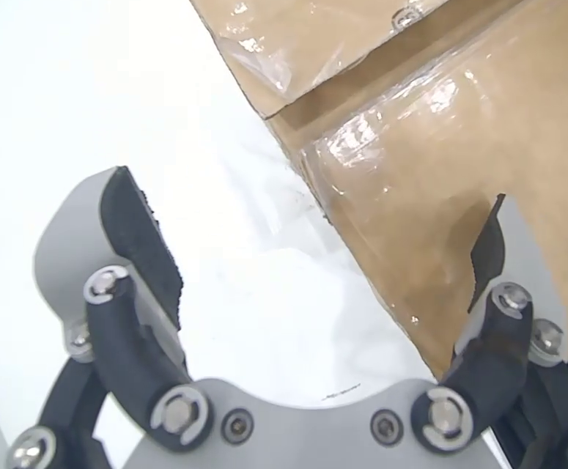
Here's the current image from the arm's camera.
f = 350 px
> Hey, which is nearer the camera, pixel column 155, row 180 or pixel column 348, row 464?
Pixel column 348, row 464.
> Kindly provide the distance between pixel column 348, row 464 and pixel column 532, row 308.
0.06m.
> pixel column 452, row 124 vs pixel column 532, row 308, which is further away
Pixel column 452, row 124.
> How far off is pixel column 217, row 136 from whoever took this picture?
0.31m.
> If I drew a straight line from pixel column 452, row 124 to pixel column 76, row 464, how long would it be?
0.14m.
> Depth of pixel column 223, row 47 from the viewer?
0.14m.
> Checking: how far is pixel column 223, row 47 from pixel column 217, row 136?
0.18m.
